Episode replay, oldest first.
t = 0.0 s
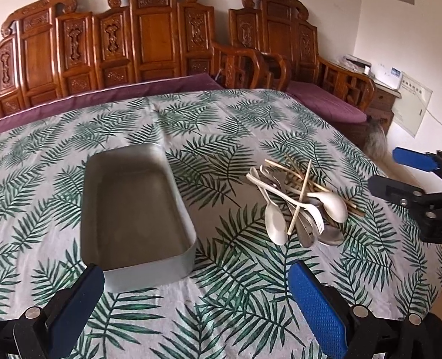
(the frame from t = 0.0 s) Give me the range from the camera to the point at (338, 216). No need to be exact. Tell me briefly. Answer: Estimated at 32 centimeters.
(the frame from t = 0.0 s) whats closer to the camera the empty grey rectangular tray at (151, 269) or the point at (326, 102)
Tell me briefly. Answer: Pretty sure it's the empty grey rectangular tray at (151, 269).
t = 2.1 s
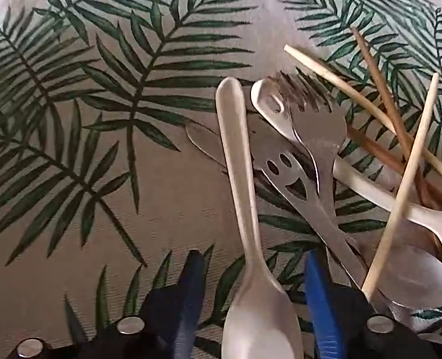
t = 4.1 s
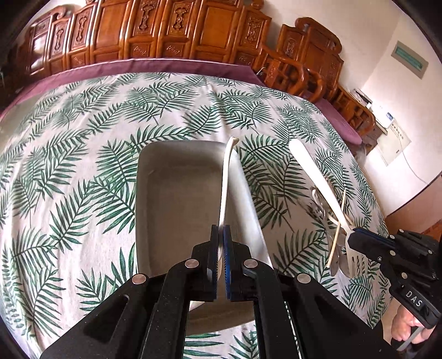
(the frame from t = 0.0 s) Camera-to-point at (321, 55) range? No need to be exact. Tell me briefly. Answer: I'd say 149 centimeters.
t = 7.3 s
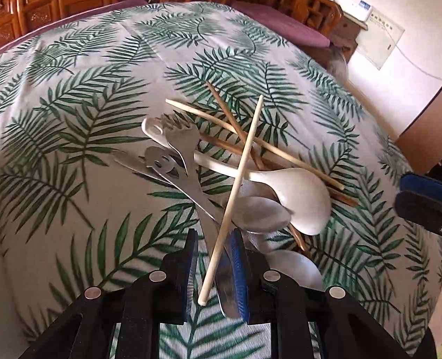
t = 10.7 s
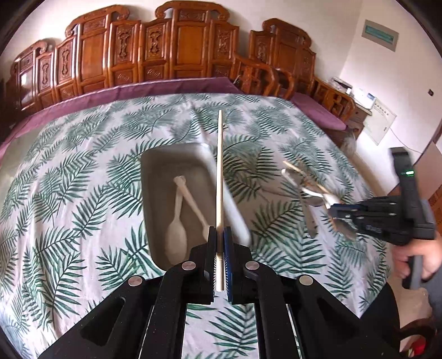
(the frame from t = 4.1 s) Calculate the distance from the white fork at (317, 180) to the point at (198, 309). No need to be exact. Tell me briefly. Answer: roughly 17 centimeters
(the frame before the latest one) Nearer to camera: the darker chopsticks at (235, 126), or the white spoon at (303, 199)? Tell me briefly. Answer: The white spoon is closer to the camera.
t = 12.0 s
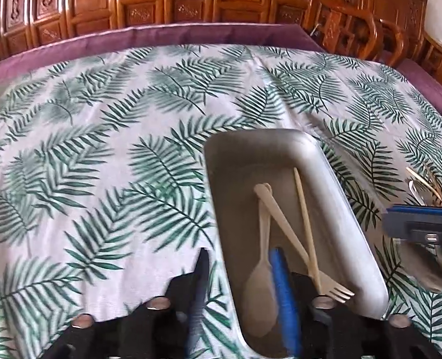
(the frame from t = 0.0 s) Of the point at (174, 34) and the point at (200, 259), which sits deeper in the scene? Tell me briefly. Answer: It would be the point at (174, 34).
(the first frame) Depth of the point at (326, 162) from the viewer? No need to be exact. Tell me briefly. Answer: It's roughly 46 centimeters from the lens.
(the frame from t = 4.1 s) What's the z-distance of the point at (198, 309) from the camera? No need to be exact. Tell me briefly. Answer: That's 15 centimeters.
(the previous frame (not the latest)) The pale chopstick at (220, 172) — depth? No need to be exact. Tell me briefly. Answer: 15 centimeters or so.
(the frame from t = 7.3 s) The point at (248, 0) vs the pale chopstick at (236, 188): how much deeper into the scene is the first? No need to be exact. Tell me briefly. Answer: 81 centimeters.
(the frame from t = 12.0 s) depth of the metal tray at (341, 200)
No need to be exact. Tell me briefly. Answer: Roughly 21 centimeters from the viewpoint.
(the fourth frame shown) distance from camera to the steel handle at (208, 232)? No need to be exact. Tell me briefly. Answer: 14 centimeters.
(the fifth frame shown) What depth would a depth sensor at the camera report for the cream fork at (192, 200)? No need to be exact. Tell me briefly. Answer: That's 27 centimeters.
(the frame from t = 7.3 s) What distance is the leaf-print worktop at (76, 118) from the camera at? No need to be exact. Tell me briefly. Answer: It's 17 centimeters away.
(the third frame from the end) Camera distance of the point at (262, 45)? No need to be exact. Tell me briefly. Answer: That's 33 centimeters.
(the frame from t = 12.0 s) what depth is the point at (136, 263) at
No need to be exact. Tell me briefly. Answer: I'd say 22 centimeters.
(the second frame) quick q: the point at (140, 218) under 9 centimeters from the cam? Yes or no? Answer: no
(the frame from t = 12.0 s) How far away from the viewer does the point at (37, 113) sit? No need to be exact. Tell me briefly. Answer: Estimated at 36 centimeters.
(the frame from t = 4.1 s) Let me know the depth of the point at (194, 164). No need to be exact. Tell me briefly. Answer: Maybe 24 centimeters.
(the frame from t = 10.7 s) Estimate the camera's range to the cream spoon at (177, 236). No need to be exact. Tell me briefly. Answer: Around 23 centimeters.
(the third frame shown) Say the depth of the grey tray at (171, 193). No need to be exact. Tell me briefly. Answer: It's roughly 22 centimeters from the lens.
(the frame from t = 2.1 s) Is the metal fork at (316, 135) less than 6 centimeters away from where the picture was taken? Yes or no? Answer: no
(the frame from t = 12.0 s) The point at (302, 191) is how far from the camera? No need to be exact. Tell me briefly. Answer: 27 centimeters or so.
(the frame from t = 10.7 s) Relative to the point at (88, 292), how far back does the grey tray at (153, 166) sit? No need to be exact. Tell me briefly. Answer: 15 centimeters behind.
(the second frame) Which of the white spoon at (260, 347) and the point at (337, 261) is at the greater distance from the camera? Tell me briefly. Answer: It's the point at (337, 261).
